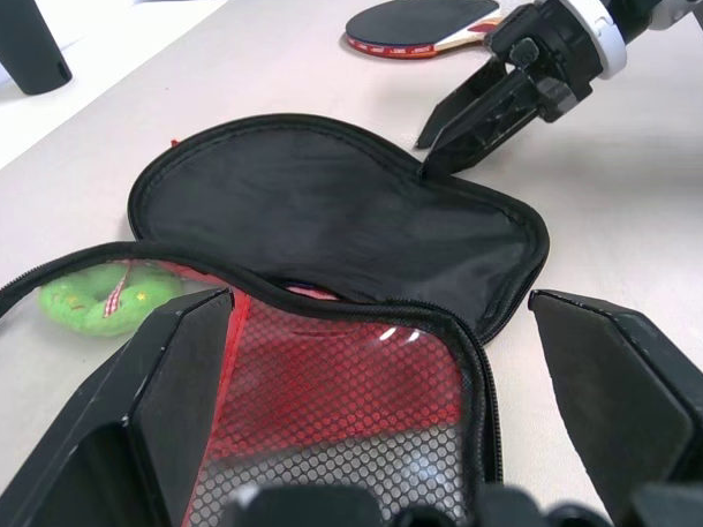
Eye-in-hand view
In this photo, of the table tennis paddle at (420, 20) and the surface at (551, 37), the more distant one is the table tennis paddle at (420, 20).
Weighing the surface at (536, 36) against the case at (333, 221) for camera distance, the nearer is the surface at (536, 36).
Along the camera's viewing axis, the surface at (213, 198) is 11.9 inches out.
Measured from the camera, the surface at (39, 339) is 9.5 inches away.
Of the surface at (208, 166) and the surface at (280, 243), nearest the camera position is the surface at (280, 243).
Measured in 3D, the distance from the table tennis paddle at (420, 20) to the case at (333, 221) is 13.2 inches.
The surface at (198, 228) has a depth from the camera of 11.1 inches.
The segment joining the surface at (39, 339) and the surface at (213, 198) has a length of 5.1 inches.
